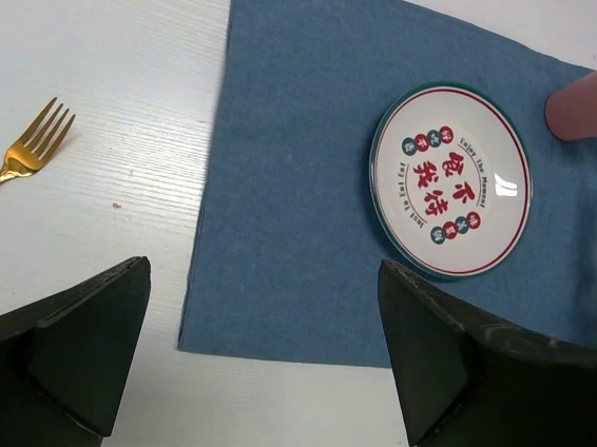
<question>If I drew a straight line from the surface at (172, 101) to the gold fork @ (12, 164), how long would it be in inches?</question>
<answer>5.3 inches.</answer>
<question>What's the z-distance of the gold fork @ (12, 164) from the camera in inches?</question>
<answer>11.8 inches.</answer>
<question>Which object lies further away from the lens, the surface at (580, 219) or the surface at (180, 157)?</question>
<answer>The surface at (580, 219).</answer>
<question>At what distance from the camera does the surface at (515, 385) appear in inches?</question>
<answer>2.5 inches.</answer>
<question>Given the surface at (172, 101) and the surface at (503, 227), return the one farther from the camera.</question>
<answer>The surface at (503, 227).</answer>
